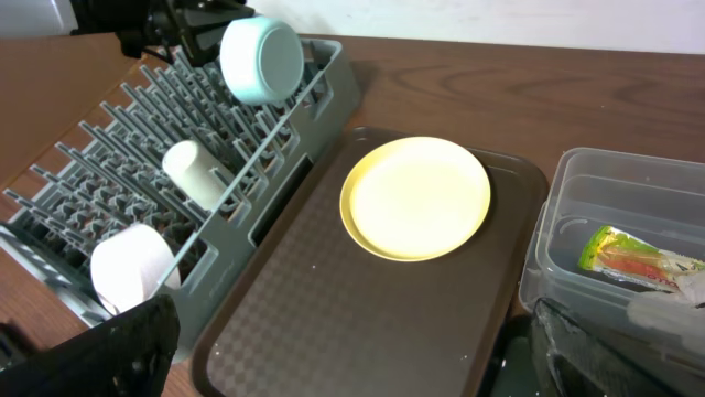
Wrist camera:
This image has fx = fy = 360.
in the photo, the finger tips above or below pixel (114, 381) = above
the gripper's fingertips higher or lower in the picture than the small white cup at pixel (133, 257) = lower
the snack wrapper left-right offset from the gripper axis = 25 cm to the right
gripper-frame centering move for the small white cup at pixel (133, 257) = 24 cm to the left and 15 cm down
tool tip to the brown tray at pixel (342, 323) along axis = 23 cm
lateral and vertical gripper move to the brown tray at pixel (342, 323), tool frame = 1 cm to the left and 22 cm down
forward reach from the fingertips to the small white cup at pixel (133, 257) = 26 cm
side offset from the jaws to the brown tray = 1 cm to the left
